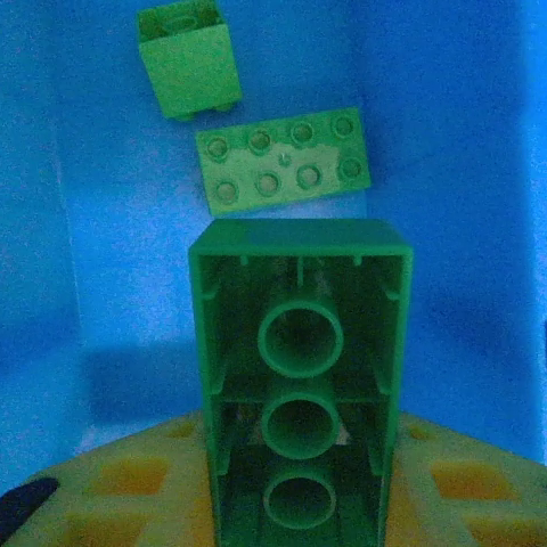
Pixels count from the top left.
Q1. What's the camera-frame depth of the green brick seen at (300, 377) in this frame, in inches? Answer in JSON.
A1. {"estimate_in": 2.9}

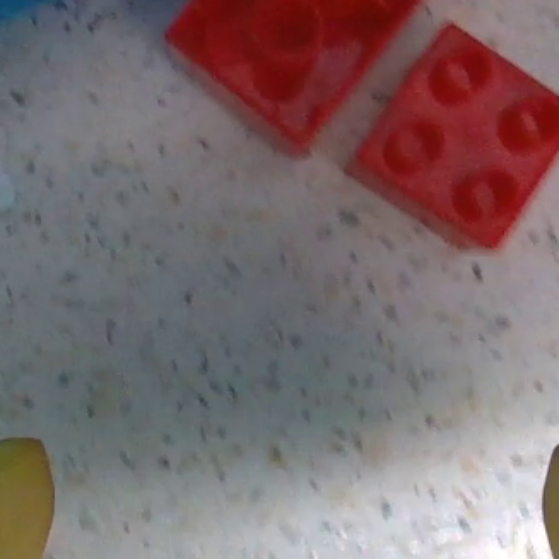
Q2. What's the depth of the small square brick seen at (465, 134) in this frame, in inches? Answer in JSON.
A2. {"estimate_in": 4.8}

